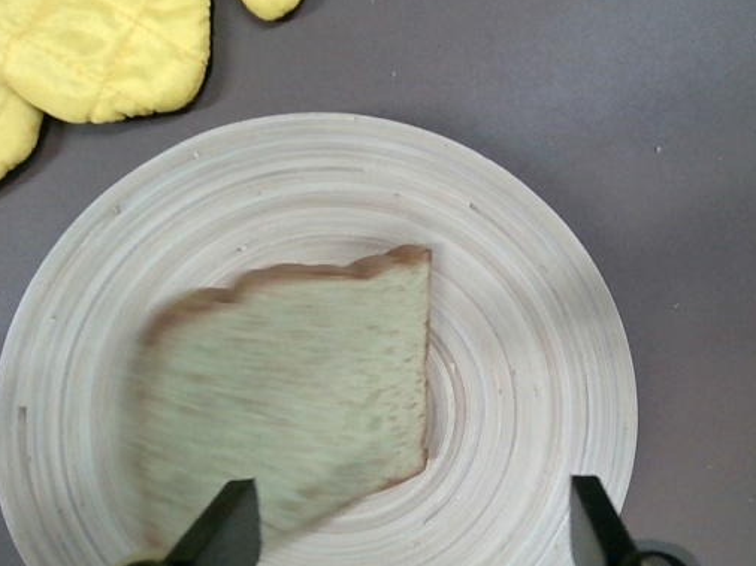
(1) Determine the physical width of the toast.
Solution: 0.141 m
(2) I'd like the distance from the camera to the toast.
Solution: 0.269 m
